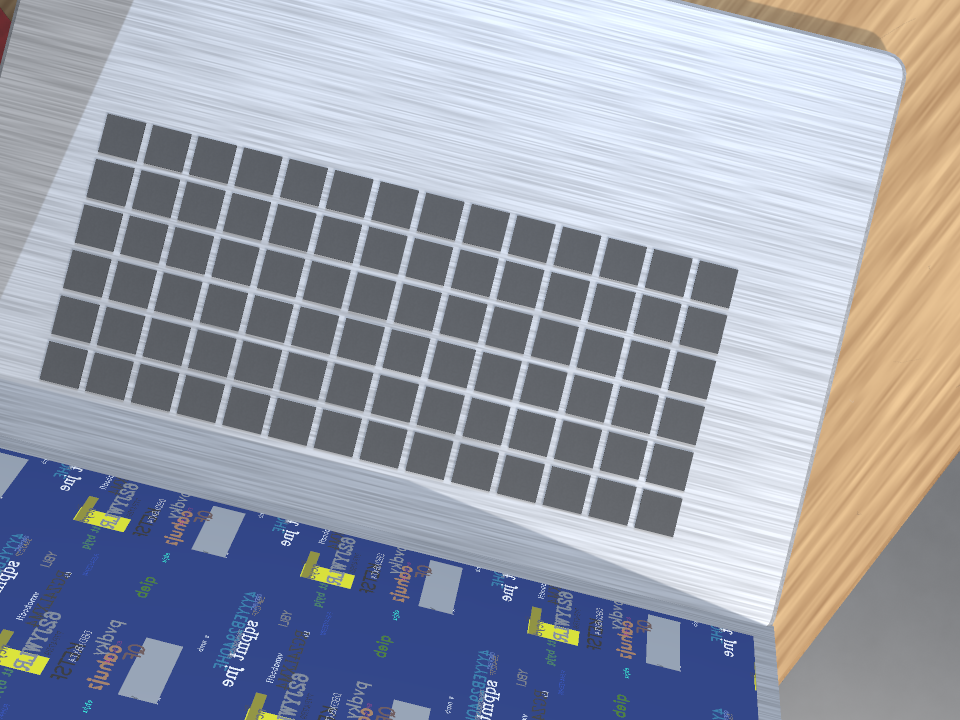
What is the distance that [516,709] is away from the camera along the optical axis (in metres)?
0.57

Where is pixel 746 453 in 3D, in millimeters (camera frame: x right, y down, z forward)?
(107, 38, 654)

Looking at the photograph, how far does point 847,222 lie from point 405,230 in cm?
17.9

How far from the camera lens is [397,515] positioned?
65.4 cm

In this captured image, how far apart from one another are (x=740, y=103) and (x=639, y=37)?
1.93 inches

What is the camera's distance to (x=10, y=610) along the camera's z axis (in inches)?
22.07

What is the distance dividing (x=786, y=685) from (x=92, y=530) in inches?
33.97

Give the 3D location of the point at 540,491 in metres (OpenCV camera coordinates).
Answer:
(0.024, 0.053, 0.654)

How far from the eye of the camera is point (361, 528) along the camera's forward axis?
65.2 cm

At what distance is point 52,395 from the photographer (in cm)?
65.5

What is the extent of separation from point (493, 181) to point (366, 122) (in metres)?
0.06

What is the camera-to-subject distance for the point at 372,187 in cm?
65.8

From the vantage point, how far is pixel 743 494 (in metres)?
0.65

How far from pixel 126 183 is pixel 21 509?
0.454 ft

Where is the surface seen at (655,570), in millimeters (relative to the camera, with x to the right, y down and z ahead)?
(71, 85, 653)

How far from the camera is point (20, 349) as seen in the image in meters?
0.66

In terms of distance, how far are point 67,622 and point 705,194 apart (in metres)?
0.30

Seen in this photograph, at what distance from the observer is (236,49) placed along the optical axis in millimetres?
659
